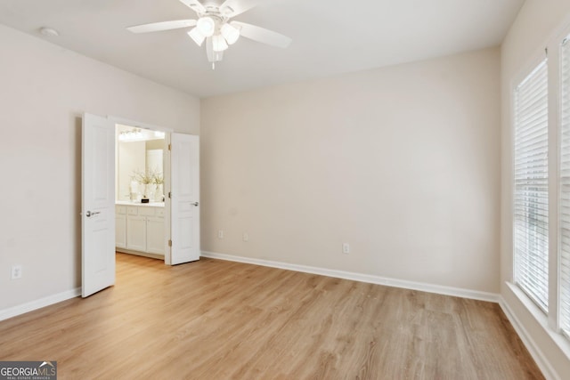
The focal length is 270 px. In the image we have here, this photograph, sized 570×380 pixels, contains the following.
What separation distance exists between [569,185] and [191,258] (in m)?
4.57

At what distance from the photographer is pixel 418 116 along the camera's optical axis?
11.1 ft

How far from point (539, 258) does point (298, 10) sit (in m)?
2.81

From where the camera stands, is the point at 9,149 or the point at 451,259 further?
the point at 451,259

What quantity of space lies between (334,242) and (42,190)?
3495 millimetres

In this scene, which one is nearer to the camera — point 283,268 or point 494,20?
point 494,20

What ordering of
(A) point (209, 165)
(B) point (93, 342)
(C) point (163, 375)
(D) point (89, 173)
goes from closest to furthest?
(C) point (163, 375)
(B) point (93, 342)
(D) point (89, 173)
(A) point (209, 165)

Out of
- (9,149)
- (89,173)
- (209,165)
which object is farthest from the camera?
(209,165)

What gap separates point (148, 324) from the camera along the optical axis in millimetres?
2516

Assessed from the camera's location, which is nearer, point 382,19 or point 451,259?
point 382,19

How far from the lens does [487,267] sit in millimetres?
3074

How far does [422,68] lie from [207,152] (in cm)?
354

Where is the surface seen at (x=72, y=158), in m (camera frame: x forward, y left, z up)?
(3.18, 2.47, 0.36)

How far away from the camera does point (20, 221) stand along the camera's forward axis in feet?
9.00

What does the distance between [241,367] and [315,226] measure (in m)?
2.32

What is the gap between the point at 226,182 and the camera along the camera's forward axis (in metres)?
4.71

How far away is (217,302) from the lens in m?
3.00

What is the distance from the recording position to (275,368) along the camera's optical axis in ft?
6.32

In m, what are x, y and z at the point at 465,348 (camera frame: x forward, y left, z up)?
(2.17, -1.43, -1.26)

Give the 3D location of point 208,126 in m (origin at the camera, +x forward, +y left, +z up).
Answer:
(4.89, 1.36, 1.13)

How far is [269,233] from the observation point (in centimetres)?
434

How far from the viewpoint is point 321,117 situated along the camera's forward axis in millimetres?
3938

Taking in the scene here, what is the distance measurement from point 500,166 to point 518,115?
68cm
